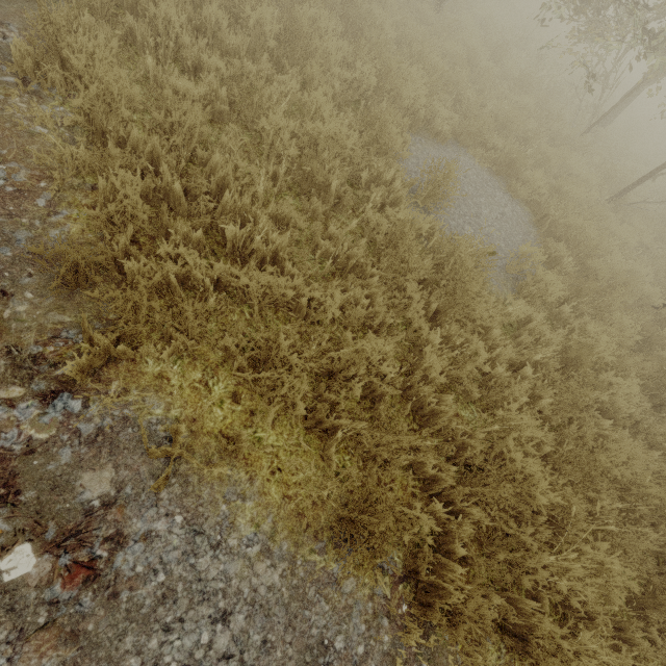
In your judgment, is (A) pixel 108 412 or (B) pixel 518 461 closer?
(A) pixel 108 412

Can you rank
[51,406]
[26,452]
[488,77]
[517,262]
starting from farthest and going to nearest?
[488,77] > [517,262] > [51,406] > [26,452]

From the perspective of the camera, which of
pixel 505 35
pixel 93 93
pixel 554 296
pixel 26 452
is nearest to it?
pixel 26 452

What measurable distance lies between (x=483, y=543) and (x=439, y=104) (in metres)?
7.01

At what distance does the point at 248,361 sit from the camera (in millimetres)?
2807

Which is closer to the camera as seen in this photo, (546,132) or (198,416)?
(198,416)

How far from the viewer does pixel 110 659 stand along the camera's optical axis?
5.78ft

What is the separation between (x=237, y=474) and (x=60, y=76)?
3855mm

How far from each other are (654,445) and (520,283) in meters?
2.96

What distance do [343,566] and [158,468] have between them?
4.95ft

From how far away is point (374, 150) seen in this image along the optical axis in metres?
4.36

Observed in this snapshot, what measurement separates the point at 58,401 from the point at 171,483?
2.90 ft

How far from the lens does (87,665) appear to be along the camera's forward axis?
172 cm

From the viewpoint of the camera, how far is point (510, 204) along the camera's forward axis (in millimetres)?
6703

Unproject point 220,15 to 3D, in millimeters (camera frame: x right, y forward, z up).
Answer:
(-1380, 4070, 3886)

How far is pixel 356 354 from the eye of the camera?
288cm

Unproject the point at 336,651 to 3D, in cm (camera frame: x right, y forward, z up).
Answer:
(2, 221, -212)

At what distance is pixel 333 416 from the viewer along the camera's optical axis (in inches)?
99.0

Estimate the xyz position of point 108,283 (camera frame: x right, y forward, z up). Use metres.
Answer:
(-1.73, 2.57, 0.38)

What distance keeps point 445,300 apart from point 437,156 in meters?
3.71

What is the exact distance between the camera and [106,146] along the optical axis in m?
3.06

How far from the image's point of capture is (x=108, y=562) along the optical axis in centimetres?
191

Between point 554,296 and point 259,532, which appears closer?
point 259,532
